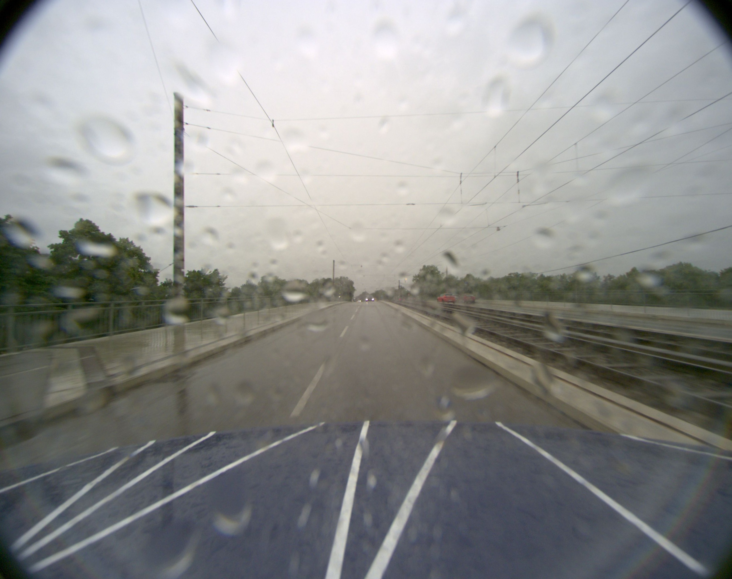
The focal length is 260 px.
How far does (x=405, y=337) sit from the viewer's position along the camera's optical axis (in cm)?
910

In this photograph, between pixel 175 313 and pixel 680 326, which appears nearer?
pixel 175 313

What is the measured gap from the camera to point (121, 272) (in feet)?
103

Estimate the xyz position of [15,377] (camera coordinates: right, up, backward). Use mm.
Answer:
(-6830, -1652, -4996)

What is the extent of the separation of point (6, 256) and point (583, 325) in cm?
3907

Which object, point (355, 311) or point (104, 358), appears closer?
point (104, 358)

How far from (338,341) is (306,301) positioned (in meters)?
28.8

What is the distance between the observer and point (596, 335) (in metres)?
8.74

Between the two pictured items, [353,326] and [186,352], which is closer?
[186,352]

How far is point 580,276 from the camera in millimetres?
77423

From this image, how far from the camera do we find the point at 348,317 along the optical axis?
17243mm

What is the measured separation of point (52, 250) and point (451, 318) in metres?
44.1

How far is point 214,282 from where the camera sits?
47273 mm

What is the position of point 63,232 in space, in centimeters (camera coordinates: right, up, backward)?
(-3560, 697, -3012)

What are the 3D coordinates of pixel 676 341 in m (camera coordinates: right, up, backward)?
(8.37, -1.33, -6.96)

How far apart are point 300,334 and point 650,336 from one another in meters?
12.1

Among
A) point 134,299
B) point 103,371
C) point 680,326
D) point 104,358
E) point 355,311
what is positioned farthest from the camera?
point 134,299

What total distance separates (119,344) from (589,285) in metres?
102

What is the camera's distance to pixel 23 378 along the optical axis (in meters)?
4.93

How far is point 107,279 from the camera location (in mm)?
34566

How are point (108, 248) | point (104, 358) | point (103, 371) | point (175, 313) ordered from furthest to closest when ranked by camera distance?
point (108, 248) → point (175, 313) → point (104, 358) → point (103, 371)

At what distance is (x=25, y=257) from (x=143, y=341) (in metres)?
25.4

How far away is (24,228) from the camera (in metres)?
22.7
